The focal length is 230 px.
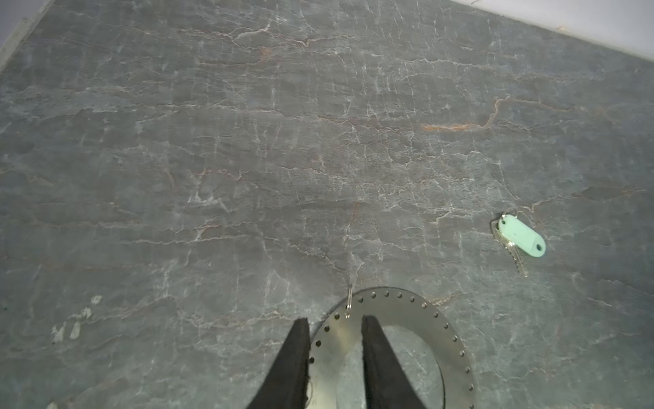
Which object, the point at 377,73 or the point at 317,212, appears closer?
the point at 317,212

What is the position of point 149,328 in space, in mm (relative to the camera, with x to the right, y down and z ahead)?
(-136, 89, 172)

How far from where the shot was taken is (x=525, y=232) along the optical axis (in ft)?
0.734

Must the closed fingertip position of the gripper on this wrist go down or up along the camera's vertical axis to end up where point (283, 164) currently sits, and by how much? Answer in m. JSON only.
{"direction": "up", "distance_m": 0.084}

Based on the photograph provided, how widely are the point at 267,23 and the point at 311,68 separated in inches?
2.97

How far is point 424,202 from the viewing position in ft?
0.737

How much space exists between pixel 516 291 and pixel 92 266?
36.1 cm

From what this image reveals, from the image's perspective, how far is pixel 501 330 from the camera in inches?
7.89

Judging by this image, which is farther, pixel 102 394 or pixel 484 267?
pixel 484 267

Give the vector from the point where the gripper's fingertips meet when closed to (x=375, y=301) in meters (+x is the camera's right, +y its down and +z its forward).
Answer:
(0.038, 0.029, 0.100)

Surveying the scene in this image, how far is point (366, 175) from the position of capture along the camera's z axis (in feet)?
0.742

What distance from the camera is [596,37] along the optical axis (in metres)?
0.322

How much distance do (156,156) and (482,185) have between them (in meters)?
0.317

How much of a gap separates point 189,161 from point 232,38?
0.142 m

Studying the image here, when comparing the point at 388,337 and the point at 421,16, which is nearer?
the point at 388,337

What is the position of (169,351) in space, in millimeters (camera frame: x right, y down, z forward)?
(-120, 104, 170)

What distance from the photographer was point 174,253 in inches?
7.41

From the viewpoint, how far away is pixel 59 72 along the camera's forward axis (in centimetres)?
22.0

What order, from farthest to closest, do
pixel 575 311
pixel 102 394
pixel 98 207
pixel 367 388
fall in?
pixel 575 311 → pixel 98 207 → pixel 102 394 → pixel 367 388

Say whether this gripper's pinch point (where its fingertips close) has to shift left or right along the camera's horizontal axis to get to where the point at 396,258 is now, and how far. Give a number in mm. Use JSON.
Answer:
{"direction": "right", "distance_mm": 60}

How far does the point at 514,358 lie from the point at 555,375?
3.7cm

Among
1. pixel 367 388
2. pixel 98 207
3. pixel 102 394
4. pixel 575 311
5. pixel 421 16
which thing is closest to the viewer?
pixel 367 388

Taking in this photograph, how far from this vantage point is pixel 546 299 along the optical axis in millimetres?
212

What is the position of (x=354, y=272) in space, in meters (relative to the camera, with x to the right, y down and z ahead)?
(0.021, 0.058, 0.200)

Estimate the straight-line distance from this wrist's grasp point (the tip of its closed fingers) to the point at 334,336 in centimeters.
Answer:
10.3

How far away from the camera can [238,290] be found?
0.186 metres

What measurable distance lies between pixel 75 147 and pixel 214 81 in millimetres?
132
